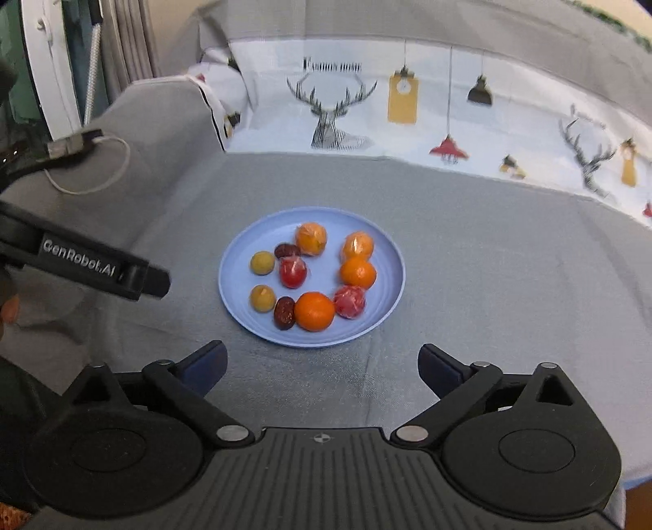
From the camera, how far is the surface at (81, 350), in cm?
Around 26.6 centimetres.
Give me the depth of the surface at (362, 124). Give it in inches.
Around 22.4 inches.
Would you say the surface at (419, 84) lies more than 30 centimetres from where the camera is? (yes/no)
Yes.
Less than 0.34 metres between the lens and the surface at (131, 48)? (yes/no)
No.
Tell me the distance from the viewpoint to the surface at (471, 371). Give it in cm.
Around 9.1 centimetres.
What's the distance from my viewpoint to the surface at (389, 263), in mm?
Around 328 millimetres.
